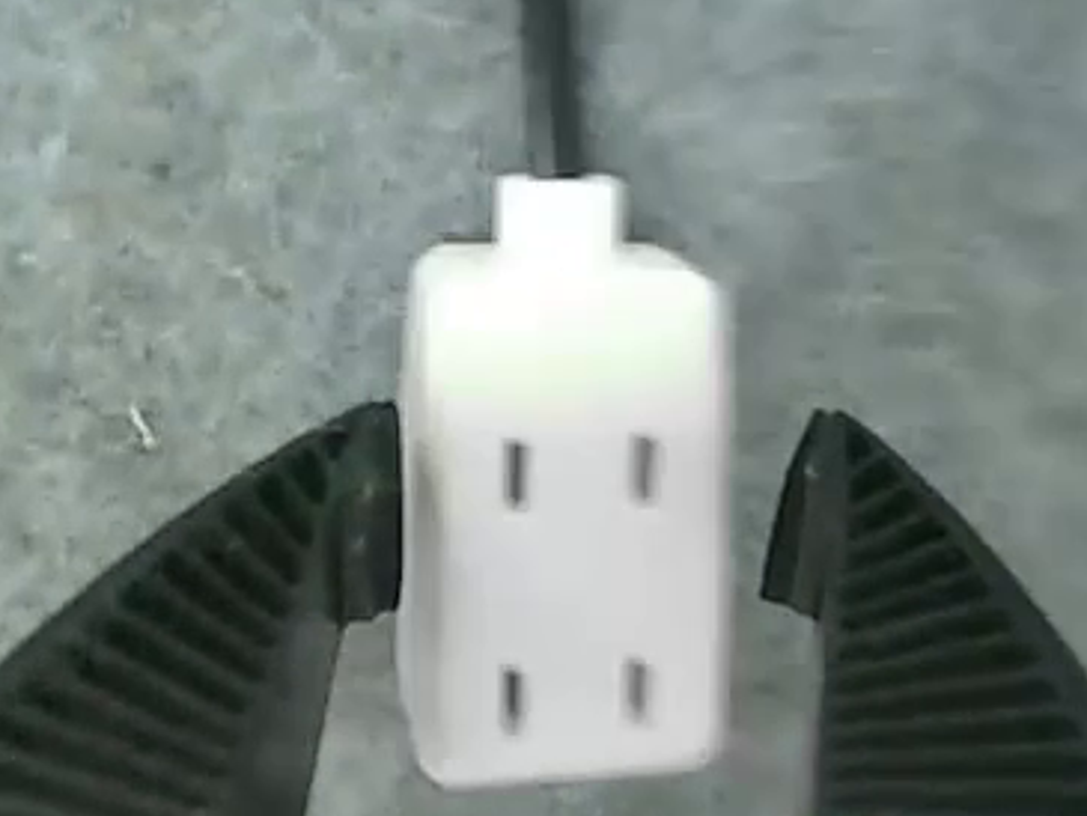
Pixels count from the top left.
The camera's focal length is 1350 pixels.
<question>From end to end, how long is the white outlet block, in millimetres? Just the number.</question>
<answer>57</answer>
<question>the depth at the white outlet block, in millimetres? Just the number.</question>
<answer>123</answer>
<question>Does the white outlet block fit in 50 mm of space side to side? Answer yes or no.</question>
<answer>Yes.</answer>
